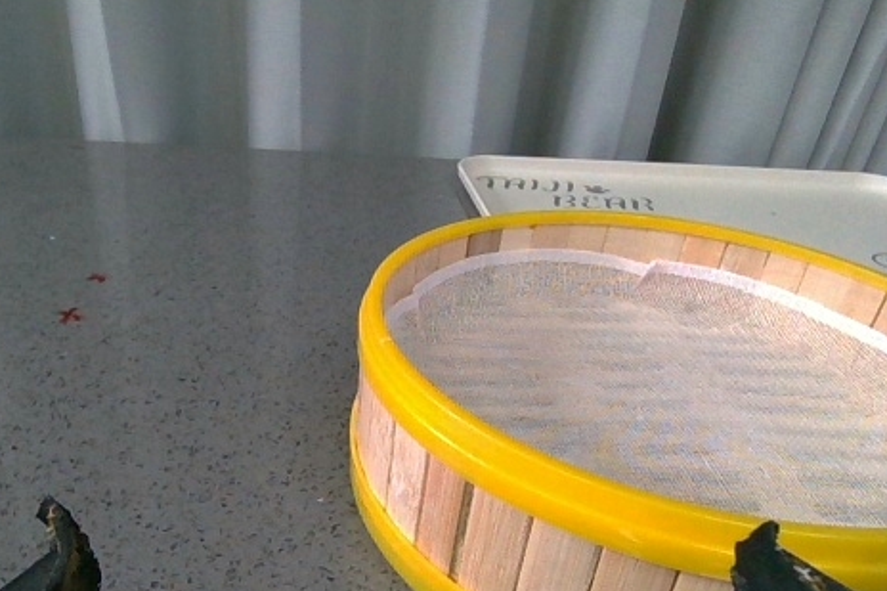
(1) I need the approach-axis distance from the fingertips to the steamer basket at pixel (x=534, y=553). Use inches. No need to be exact.
Solution: 3 in
